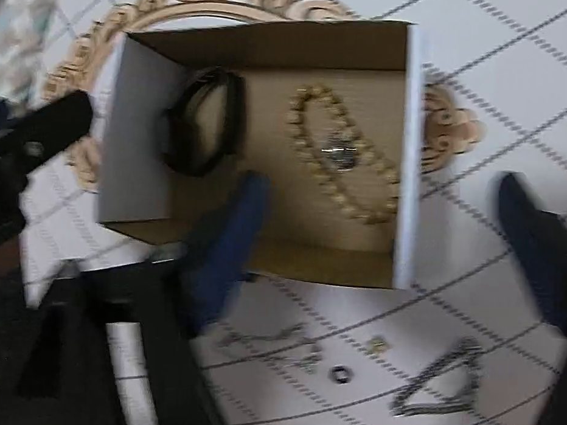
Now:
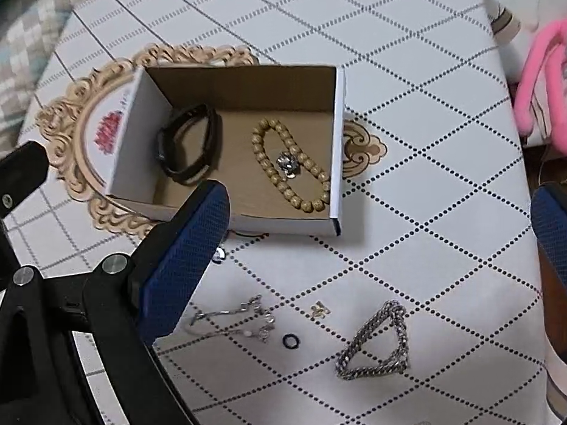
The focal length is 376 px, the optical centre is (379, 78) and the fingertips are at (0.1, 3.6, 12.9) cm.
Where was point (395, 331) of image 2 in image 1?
[466, 369]
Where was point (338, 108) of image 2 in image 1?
[412, 80]
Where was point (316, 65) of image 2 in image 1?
[380, 19]
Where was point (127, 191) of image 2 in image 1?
[125, 207]
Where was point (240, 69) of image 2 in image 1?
[270, 24]
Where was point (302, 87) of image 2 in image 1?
[361, 43]
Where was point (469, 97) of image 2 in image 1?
out of view
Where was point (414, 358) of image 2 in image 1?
[483, 396]
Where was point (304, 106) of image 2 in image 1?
[364, 64]
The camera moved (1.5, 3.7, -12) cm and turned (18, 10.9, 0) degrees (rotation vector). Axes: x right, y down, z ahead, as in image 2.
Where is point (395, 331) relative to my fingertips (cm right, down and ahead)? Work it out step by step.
Match in image 1: (466, 369)
Lens distortion: too large to triangulate
Depth by eye ≈ 24.3 cm
Right of the camera ≈ 1.2 cm
Down from the camera ≈ 19.6 cm
Offset = (right, down, depth) - fingertips = (1.2, 19.6, 24.3) - (0.1, 3.6, 12.9) = (1.1, 16.0, 11.4) cm
Between the fingers? no
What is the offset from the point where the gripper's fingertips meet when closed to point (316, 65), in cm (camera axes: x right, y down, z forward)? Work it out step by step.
Match in image 1: (380, 19)
Lens distortion: small
With the camera's turn undone = (380, 19) rotated by (-18, -10.9, 0) degrees = (307, 138)
Parallax in y = 138 - 65 = 73 px
Pixels from centre = 138 - 78 = 60 px
Depth = (focal length · move down - pixels from centre · move ahead) / parallax = (376 · 3.7 - 60 · (-12)) / 73 = (1391.2 - (-720)) / 73 = 2111.2 / 73 = 28.9 cm
Right of the camera = (x - centre x) · depth / focal length = (316 - 379) · 28.9 / 376 = -4.8 cm
Down from the camera = (y - centre y) · depth / focal length = (65 - 78) · 28.9 / 376 = -1.0 cm
Offset = (right, down, depth) - fingertips = (-4.8, -1.0, 28.9) - (0.1, 3.6, 12.9) = (-4.9, -4.6, 16.0) cm
Between the fingers? no
